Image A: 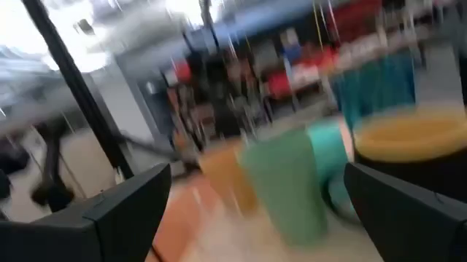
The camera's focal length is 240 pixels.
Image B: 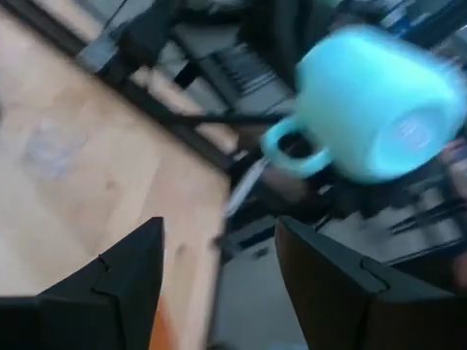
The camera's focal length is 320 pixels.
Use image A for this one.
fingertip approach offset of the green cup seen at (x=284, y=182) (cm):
10.4
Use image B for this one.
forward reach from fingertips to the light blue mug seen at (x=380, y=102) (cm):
11.0
